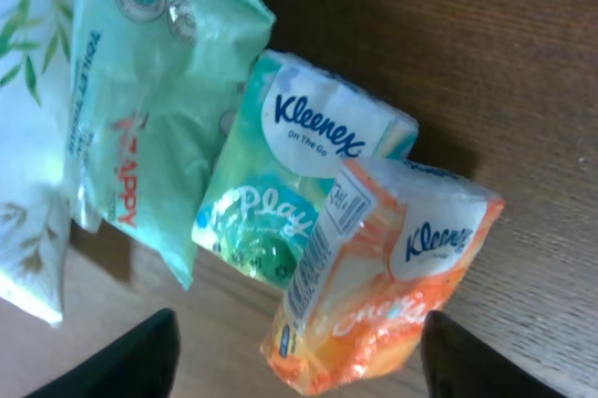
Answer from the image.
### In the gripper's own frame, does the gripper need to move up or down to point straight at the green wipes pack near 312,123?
up

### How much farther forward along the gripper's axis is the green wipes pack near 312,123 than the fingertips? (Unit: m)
0.032

